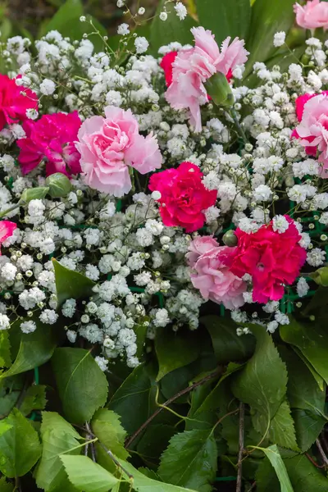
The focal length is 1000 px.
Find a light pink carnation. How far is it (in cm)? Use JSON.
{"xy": [201, 70], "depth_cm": 58.5}
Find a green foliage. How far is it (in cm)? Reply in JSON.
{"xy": [79, 383], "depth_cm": 59.8}
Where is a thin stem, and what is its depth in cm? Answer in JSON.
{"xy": [169, 403], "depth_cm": 60.9}
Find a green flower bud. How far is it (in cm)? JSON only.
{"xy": [220, 90], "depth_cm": 58.8}
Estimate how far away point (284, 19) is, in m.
0.702
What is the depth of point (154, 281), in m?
0.622
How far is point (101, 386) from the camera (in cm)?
59.4
